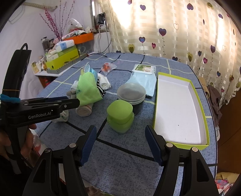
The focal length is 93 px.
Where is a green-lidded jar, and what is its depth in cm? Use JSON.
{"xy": [120, 116], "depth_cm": 17.2}
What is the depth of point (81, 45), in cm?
68.2
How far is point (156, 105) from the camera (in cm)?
21.7
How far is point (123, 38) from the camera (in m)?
0.604
